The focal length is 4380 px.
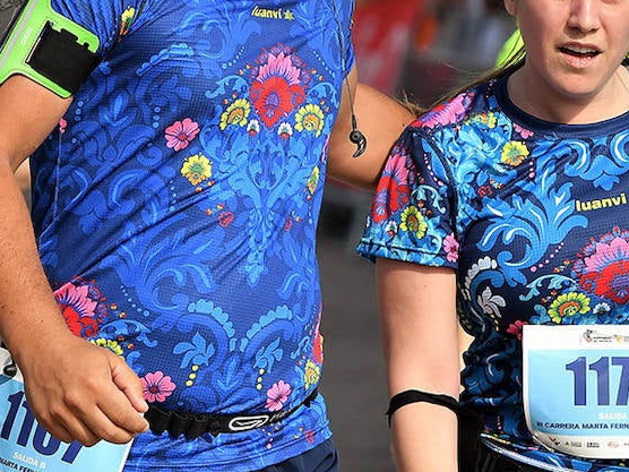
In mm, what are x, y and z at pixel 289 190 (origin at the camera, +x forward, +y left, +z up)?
(6859, 40, 71)

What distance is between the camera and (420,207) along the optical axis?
6.87 m

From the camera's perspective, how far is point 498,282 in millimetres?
6855

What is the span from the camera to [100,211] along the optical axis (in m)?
6.61

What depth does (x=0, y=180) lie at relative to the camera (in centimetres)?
629

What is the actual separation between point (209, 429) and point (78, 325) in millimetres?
269

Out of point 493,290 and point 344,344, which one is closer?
point 493,290

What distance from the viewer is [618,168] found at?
6.88m

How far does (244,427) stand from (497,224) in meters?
0.50

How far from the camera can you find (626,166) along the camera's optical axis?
22.6ft

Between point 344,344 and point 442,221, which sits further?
point 344,344

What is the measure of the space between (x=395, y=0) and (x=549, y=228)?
2391 cm

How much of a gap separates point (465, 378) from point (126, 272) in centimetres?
80

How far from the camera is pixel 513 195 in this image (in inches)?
269

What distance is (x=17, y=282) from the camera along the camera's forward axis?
6207 mm

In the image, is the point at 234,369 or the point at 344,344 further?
the point at 344,344

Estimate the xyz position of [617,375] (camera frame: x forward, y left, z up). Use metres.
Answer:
(6.77, -0.47, -0.22)

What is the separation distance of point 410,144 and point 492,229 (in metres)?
0.24

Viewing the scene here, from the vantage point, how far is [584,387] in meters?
6.78

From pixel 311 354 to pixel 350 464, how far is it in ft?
33.1

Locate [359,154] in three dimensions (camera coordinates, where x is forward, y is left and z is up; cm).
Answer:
(770, -8, 14)
